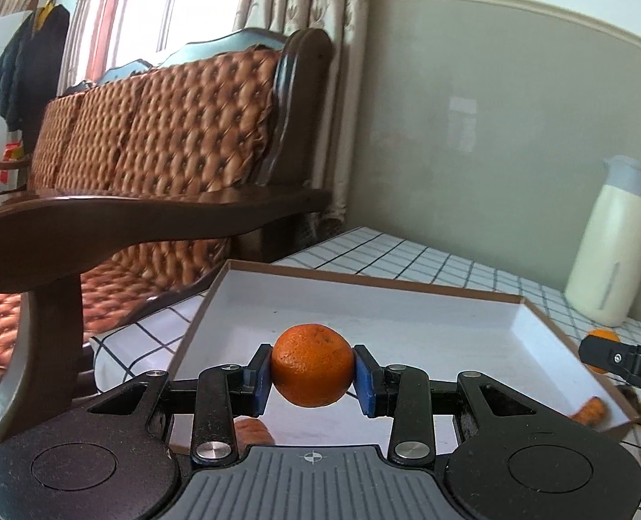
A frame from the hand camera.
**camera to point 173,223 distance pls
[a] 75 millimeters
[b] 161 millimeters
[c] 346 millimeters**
c

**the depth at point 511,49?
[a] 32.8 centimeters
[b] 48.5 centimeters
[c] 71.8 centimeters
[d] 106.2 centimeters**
b

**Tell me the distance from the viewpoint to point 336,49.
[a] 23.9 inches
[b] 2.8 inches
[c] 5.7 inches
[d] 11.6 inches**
a

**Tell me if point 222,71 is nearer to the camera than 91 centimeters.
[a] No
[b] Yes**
b

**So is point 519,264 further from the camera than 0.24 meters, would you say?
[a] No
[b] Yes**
b

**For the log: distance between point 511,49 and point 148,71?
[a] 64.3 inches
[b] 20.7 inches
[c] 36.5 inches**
c

